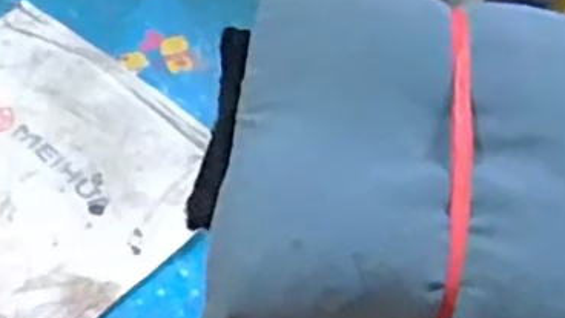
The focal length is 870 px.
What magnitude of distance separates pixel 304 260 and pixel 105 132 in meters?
0.619

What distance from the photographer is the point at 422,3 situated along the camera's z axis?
0.802 m

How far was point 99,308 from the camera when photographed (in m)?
1.018

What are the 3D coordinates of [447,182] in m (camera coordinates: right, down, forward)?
(0.130, 0.018, 0.685)

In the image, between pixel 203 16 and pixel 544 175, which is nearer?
pixel 544 175

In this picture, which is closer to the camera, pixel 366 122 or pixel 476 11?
pixel 366 122

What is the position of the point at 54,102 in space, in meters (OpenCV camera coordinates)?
(-0.324, -0.081, 1.232)

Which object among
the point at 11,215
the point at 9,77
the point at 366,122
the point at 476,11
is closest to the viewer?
the point at 366,122

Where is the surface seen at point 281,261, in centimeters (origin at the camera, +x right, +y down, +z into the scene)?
(-0.1, 7.7, 64.8)

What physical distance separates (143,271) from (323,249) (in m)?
0.455

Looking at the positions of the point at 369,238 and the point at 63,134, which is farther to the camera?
the point at 63,134

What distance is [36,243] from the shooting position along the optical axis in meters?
1.074

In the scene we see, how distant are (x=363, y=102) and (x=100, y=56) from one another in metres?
0.673

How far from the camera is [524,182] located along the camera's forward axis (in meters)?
0.685

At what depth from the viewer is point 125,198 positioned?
112.4 centimetres

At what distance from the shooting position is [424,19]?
2.583ft

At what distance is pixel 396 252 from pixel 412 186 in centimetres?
5.7

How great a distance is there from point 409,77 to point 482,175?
111mm

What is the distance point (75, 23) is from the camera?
136.6 centimetres

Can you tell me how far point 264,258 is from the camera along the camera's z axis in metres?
0.649

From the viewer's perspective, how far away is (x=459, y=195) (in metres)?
0.678

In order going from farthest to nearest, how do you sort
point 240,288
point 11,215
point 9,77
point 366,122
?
point 9,77 > point 11,215 > point 366,122 > point 240,288

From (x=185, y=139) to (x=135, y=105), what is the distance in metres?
0.100
